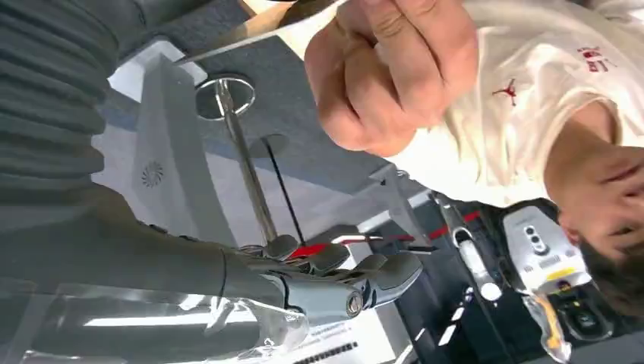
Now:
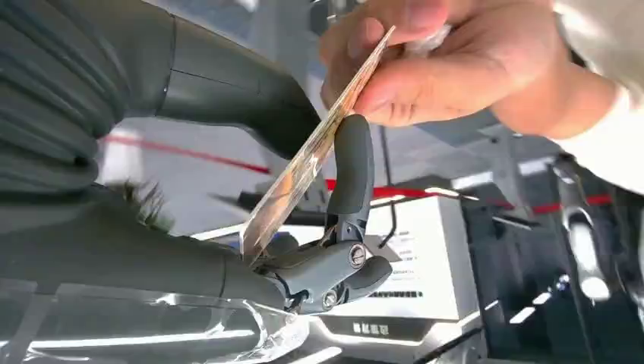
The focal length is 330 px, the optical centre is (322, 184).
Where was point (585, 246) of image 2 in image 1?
[473, 258]
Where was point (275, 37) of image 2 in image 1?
[167, 125]
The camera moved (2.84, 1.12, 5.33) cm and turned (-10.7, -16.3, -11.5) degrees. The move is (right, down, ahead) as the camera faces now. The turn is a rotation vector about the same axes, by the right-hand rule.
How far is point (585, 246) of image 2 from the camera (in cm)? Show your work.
Match in image 1: (473, 258)
Lens distortion: small
Corrected for the turn = (473, 258) rotated by (10.7, 16.3, 11.5) degrees = (582, 246)
Shift in x = 582 - 585 = -3 px, too small to triangulate
Depth: about 140.9 cm
